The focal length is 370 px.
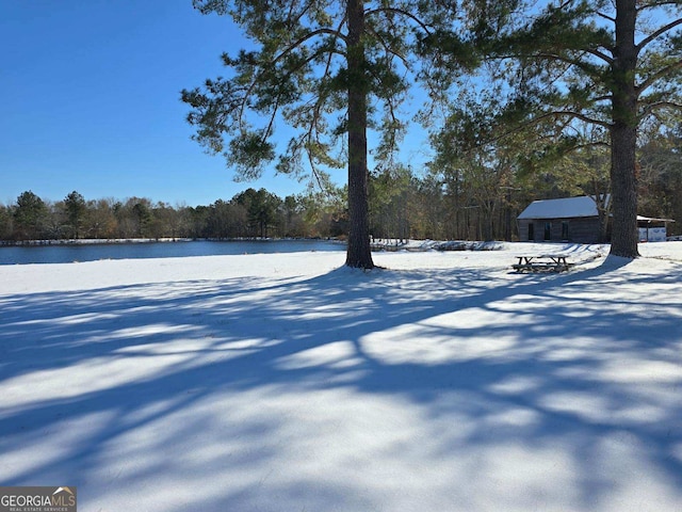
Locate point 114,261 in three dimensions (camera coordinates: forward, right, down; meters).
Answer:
(14.04, -8.63, 0.22)

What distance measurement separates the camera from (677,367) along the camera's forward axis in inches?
116

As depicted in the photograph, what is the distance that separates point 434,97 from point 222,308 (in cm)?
819

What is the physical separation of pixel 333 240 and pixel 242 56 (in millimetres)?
65068

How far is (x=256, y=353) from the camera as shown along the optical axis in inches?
136

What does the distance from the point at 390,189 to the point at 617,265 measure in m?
6.42

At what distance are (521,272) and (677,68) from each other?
6.11 m

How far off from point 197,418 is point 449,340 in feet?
8.22

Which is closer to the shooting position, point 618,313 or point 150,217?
point 618,313

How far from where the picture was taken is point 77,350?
11.8 feet

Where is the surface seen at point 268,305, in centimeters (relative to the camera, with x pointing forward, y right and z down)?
(571, -113, 77)

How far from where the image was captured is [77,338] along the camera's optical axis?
13.1ft

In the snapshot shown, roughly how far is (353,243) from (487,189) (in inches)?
896

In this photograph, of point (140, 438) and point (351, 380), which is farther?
point (351, 380)

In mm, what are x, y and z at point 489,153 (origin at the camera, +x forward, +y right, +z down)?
(10266, 4144, -2867)

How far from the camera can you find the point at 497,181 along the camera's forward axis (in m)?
15.6

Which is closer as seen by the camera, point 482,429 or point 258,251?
point 482,429

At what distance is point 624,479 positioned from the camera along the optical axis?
5.58 feet

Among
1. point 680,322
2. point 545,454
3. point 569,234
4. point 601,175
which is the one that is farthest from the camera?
point 569,234

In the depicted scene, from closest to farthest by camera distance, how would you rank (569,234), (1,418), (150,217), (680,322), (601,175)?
(1,418) < (680,322) < (601,175) < (569,234) < (150,217)

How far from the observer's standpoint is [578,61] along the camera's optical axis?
29.7 feet

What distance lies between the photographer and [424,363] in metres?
3.16

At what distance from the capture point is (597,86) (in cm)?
942
